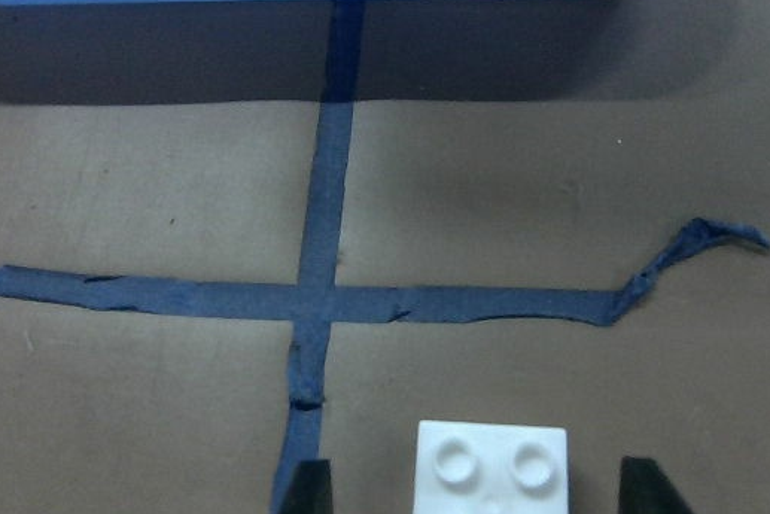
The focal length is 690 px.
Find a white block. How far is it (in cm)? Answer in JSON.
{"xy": [490, 484], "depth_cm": 14.4}
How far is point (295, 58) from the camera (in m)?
0.214
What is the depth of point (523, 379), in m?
0.172
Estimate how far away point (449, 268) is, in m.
0.185
